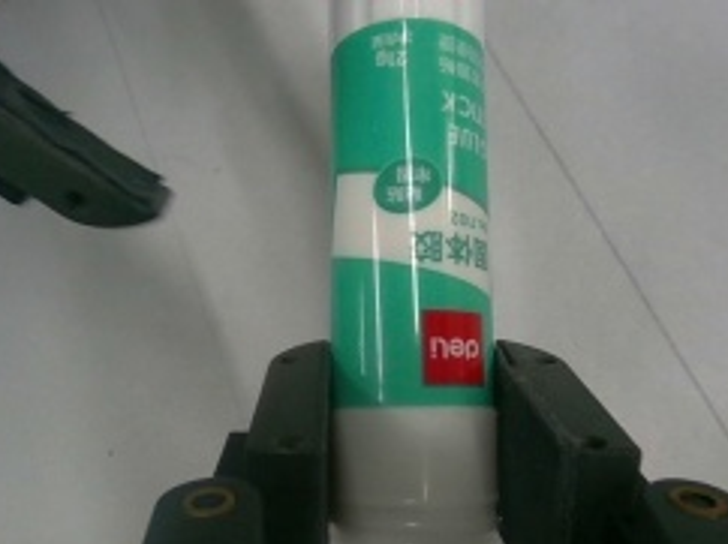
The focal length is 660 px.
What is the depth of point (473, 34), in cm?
8.1
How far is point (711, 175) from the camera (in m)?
0.14
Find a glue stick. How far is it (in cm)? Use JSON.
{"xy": [413, 416], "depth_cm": 7.5}
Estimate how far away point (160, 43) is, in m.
0.19
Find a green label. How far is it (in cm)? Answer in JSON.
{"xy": [410, 124], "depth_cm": 7.7}
